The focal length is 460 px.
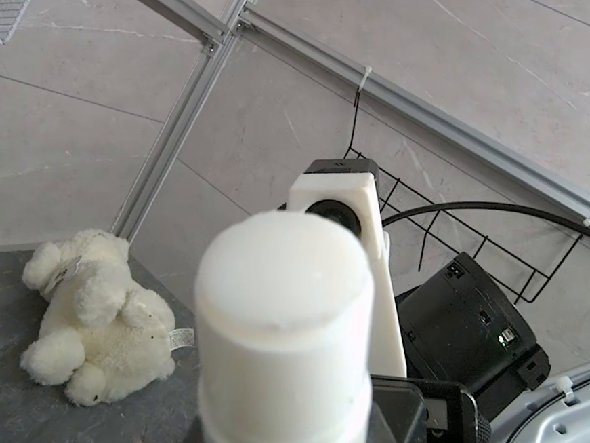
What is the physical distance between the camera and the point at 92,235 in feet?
2.012

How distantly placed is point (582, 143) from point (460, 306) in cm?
52.6

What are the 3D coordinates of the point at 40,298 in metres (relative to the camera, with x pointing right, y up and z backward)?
(-0.340, -0.093, -0.612)

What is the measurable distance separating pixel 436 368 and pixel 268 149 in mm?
617

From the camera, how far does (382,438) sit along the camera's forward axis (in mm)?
87

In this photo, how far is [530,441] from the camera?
266mm

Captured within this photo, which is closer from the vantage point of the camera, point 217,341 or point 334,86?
point 217,341

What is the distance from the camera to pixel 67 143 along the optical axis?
683mm

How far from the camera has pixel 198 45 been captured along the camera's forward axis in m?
0.804

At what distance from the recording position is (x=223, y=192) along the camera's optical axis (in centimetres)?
84.8

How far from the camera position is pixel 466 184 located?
0.690 m

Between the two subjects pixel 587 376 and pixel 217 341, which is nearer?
pixel 217 341

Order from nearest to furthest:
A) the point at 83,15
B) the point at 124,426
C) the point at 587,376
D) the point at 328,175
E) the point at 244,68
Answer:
the point at 328,175
the point at 587,376
the point at 124,426
the point at 83,15
the point at 244,68

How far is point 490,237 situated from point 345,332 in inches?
27.13

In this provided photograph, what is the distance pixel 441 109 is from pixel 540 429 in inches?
20.36

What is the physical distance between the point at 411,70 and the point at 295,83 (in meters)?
0.201

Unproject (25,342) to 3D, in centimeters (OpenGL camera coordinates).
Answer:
(-31.4, -12.9, -53.8)

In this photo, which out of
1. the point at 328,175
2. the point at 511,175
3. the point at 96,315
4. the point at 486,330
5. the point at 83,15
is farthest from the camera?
the point at 511,175

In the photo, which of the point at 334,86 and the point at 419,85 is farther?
the point at 334,86

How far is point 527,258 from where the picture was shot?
66.3 cm

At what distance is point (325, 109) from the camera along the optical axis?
2.526ft

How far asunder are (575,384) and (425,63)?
0.534 m

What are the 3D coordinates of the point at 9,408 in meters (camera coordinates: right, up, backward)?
(-0.281, -0.168, -0.459)
